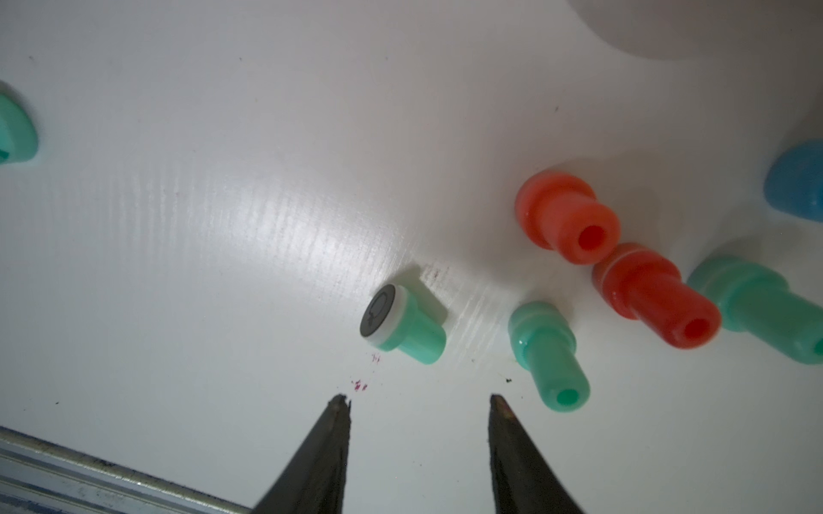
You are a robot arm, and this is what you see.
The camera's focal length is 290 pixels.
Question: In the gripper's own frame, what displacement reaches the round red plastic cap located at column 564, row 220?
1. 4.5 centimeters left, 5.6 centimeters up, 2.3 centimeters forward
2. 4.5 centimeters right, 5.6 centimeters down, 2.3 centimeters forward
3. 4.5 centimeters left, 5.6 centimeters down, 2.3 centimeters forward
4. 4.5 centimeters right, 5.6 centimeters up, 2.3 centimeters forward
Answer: 4

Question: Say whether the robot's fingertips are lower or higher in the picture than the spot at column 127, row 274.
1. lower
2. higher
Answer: 1

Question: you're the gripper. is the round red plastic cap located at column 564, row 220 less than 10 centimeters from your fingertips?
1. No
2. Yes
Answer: 2

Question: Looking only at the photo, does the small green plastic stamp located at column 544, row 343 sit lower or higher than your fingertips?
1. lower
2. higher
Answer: 2

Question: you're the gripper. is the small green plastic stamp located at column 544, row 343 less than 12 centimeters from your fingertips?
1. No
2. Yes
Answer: 2

